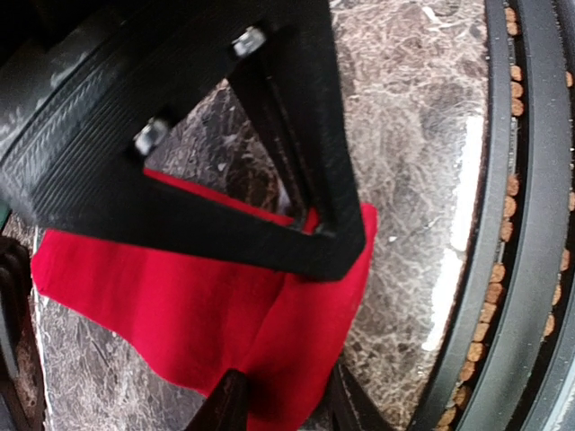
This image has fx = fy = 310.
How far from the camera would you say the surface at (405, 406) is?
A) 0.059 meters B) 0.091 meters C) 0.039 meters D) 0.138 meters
B

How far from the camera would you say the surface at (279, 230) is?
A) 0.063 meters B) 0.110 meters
A

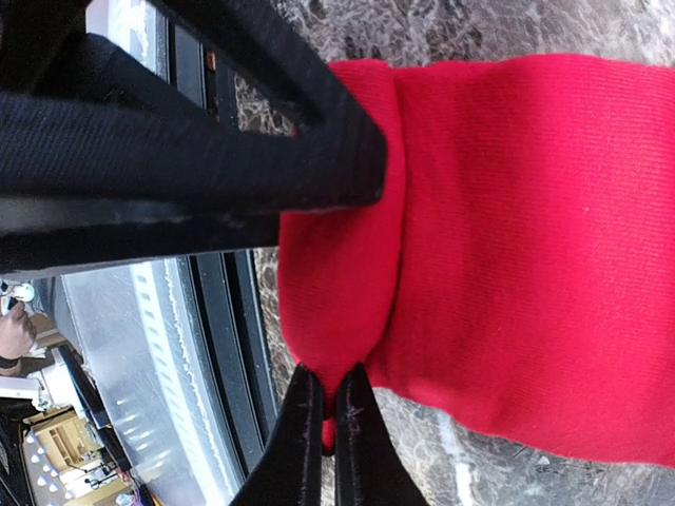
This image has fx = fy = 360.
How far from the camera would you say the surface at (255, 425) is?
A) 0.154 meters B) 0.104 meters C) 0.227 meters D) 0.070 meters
A

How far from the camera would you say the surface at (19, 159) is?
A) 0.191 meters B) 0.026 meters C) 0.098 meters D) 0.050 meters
B

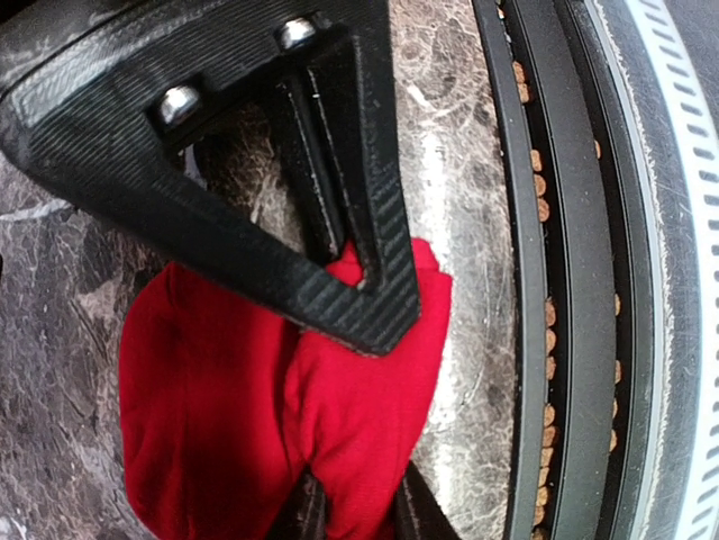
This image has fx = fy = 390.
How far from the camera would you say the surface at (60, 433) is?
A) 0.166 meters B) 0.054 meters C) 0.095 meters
C

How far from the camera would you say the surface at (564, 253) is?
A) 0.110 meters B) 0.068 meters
A

